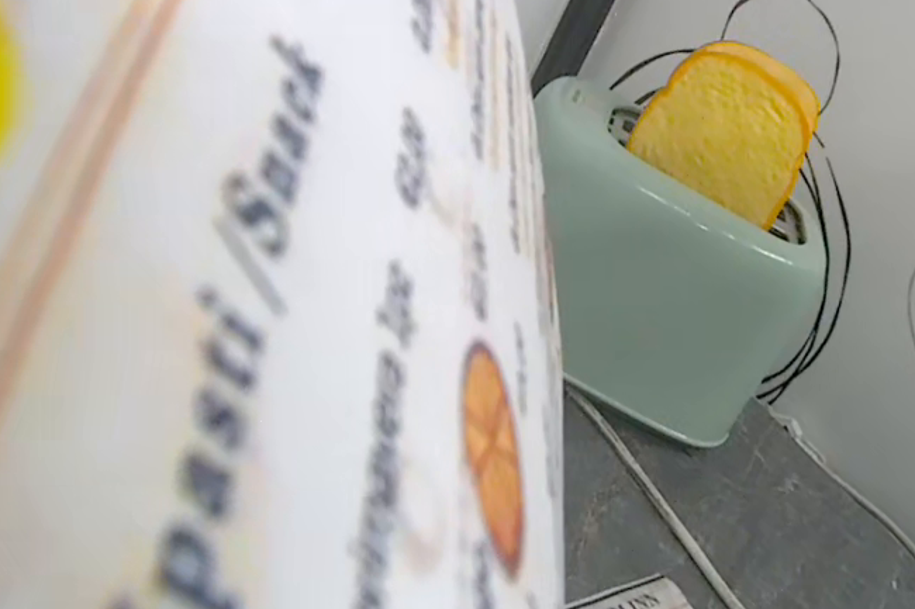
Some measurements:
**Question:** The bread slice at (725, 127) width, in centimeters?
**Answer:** My estimate is 10.0 cm.

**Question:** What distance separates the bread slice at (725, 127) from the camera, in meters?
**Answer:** 0.611 m from the camera.

